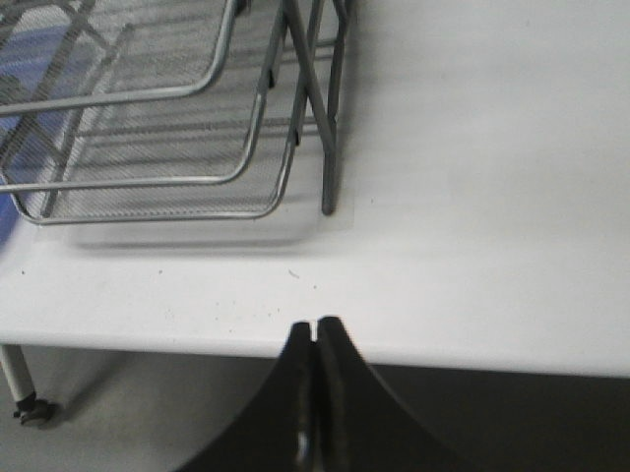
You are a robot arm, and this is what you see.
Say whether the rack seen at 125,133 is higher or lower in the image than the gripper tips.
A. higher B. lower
A
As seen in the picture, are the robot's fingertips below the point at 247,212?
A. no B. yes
B
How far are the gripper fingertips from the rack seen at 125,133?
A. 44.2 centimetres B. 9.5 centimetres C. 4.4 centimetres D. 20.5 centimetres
A
